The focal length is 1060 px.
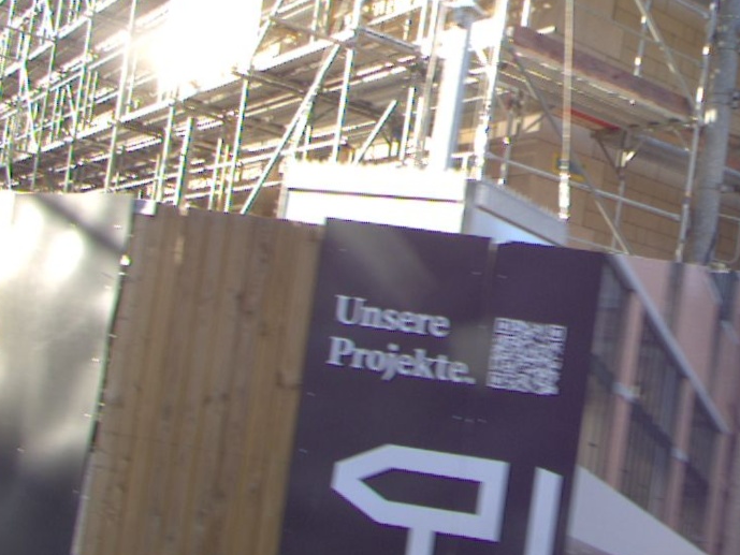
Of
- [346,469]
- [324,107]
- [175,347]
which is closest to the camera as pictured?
[346,469]

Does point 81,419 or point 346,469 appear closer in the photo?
point 346,469

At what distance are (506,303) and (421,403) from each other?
53cm

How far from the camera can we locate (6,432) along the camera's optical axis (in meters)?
5.31

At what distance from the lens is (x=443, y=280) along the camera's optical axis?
446 cm

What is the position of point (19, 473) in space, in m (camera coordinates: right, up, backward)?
(-1.54, -0.87, -5.20)

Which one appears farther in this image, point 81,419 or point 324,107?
point 324,107

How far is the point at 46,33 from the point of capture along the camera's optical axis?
25961 mm

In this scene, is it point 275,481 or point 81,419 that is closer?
point 275,481

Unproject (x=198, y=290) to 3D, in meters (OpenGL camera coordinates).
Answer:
(-0.71, -0.06, -4.84)

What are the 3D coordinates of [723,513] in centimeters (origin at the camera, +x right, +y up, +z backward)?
(140, -90, -402)

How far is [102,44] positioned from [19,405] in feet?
55.8

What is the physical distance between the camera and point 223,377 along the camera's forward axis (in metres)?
4.75

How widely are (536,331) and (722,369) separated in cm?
78

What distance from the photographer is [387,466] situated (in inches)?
174

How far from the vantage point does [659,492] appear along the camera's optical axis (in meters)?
4.07

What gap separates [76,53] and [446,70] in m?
18.4

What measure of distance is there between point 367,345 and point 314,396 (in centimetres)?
33

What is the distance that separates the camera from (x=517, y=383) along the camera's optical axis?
14.1 ft

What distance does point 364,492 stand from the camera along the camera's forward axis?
4.47 metres

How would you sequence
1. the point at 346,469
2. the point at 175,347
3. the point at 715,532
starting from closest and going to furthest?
the point at 715,532 → the point at 346,469 → the point at 175,347

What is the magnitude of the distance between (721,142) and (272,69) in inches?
193

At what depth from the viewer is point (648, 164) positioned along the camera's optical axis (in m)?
12.6
